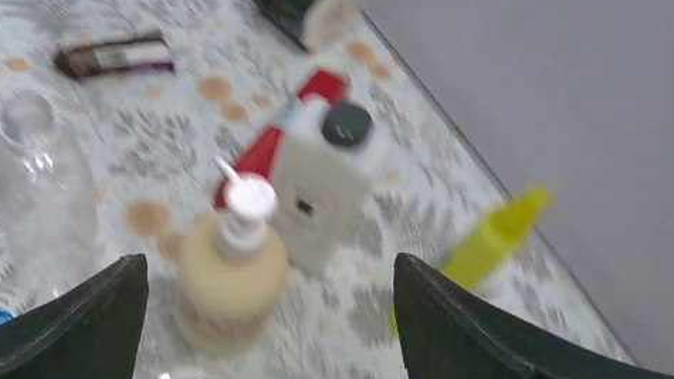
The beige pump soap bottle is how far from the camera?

Around 36 cm

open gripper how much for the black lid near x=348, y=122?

Around 3 cm

